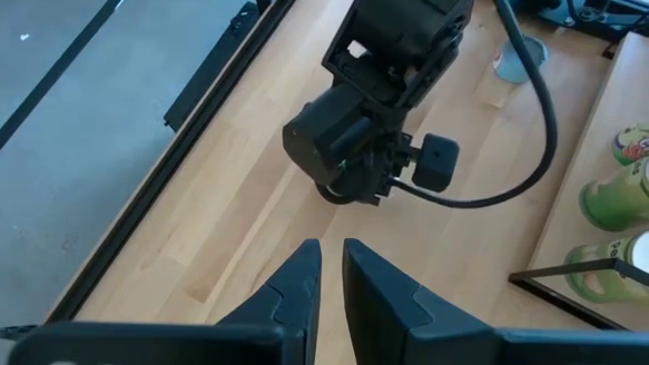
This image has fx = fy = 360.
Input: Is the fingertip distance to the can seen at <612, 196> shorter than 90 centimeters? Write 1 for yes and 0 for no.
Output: 1
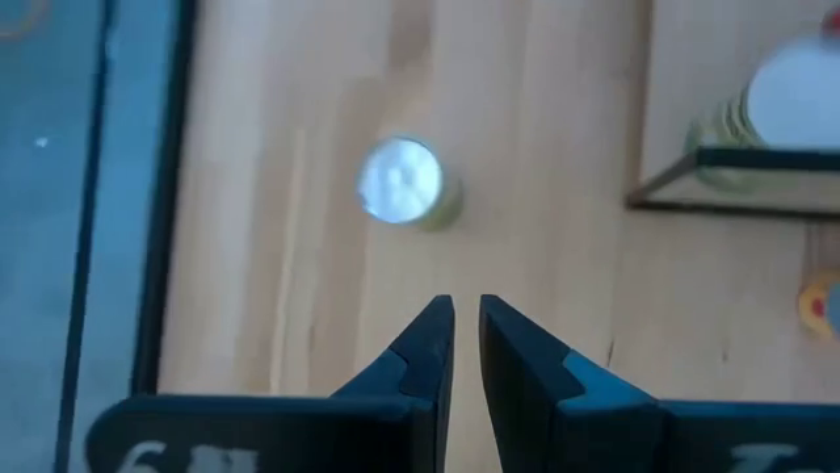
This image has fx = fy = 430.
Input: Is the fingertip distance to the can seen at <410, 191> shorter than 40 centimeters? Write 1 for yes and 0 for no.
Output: 1
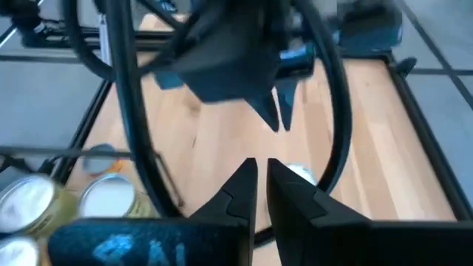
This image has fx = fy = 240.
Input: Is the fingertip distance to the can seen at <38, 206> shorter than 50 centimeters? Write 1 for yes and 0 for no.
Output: 1
